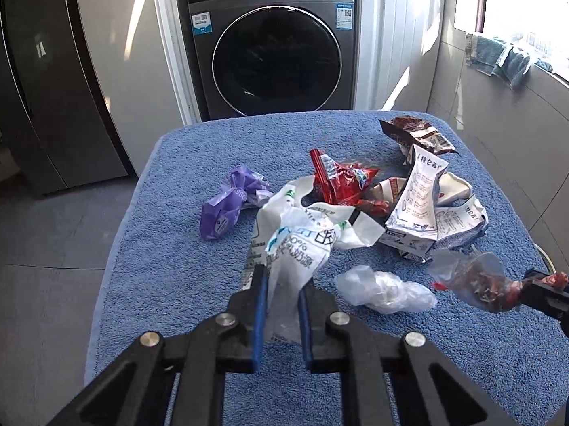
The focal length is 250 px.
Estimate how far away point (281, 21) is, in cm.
67.8
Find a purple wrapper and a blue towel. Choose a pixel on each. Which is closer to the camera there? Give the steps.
Purple wrapper: at (249, 190), depth ≈ 27.6 cm
Blue towel: at (168, 279), depth ≈ 23.6 cm
Comparison: 23.6 < 27.6
Closer: blue towel
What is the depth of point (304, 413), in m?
0.146
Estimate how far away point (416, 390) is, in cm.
4.5
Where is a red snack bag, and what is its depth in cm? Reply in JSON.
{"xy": [341, 183], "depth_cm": 24.3}
